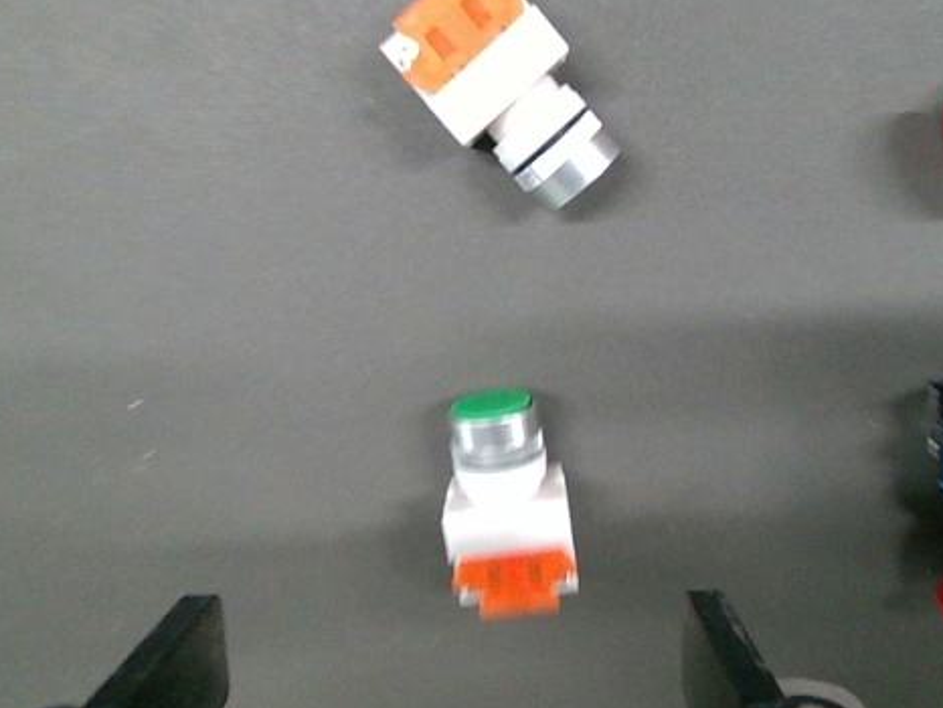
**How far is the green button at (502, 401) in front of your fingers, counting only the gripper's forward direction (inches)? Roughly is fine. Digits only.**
3

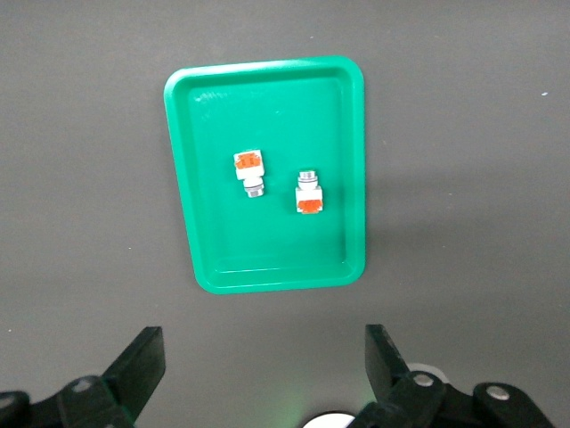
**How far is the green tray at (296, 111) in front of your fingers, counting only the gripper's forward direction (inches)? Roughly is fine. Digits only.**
13

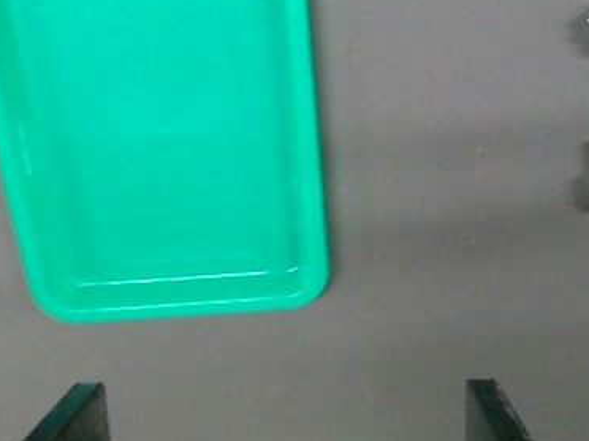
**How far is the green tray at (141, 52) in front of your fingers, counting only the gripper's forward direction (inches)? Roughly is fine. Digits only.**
14

